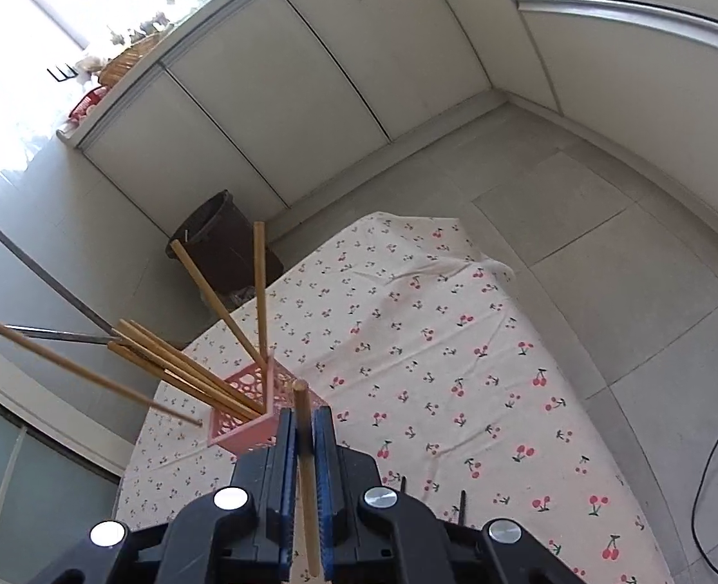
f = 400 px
<question>Am I right that the leaning chopsticks seen at (176,366) is closer to the camera than point (626,501), or not? True or false?</question>
<answer>False.</answer>
<question>What distance separates point (299,219) from the camera? Give it in cm. Digits only.</question>
<answer>135</answer>
<question>How far away does point (0,548) sit from the point where this was shot? Give it in cm. Digits only.</question>
<answer>27</answer>
<question>Out of point (348,211) and point (592,333), which one is the farther away?</question>
<answer>point (348,211)</answer>
<question>So is point (188,318) further from the camera than 210cm, would you say? True or false?</question>
<answer>False.</answer>
<question>Please verify whether the lens is less than 80cm from point (371,389). True or false?</question>
<answer>True.</answer>
